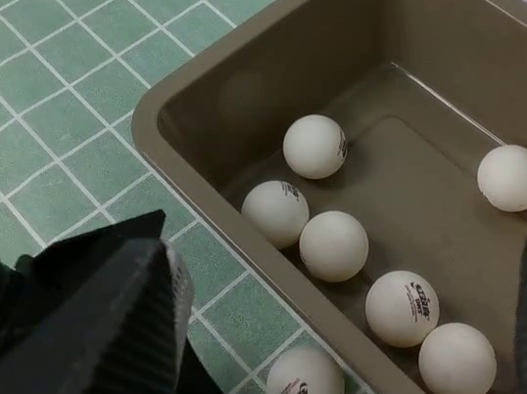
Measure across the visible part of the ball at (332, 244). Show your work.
Physical size ~ 4.0 cm
Edges: (318, 215), (349, 277)
Size in pixels = sqrt((349 - 318)**2 + (277 - 215)**2) = 69 px
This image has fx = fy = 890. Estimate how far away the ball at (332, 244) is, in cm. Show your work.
Distance = focal length * physical size / size in pixels = 890 * 4.0 / 69 = 51.6 cm
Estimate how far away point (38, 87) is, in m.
0.631
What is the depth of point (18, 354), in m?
0.087
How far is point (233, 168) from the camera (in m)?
0.587
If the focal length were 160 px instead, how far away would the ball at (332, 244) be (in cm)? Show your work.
Distance = focal length * physical size / size in pixels = 160 * 4.0 / 69 = 9.3 cm
